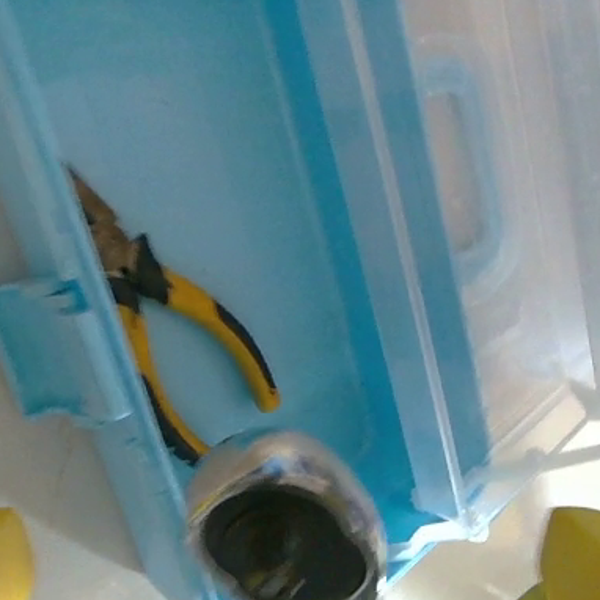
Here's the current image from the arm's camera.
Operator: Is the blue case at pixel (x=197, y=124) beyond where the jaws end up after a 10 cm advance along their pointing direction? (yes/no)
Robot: Yes
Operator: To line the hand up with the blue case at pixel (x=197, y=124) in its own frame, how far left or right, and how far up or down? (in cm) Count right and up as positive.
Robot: -4, 3
